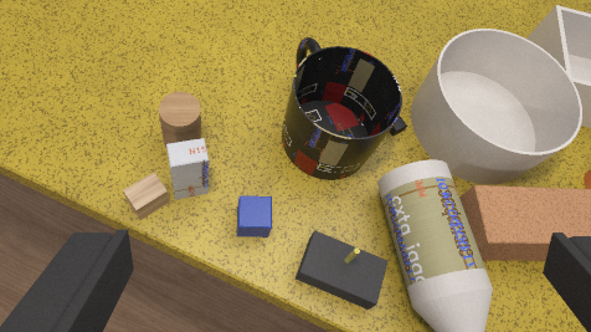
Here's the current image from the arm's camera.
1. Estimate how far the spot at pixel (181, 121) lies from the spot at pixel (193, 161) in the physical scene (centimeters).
Approx. 4.5cm
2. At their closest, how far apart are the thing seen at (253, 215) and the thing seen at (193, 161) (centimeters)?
Approx. 2.7cm
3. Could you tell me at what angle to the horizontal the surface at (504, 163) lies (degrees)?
Approx. 88 deg
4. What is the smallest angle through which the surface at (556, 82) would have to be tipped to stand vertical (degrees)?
Approx. 2 deg
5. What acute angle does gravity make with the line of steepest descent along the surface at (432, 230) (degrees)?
Approx. 65 deg
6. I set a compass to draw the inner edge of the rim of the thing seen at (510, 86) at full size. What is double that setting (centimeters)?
Approx. 13.1cm
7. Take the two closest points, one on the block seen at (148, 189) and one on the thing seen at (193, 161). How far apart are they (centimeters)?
Approx. 0.5cm
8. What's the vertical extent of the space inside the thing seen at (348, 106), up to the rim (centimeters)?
Approx. 7.8cm
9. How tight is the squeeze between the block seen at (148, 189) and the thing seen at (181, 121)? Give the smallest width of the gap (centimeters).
Approx. 3.1cm
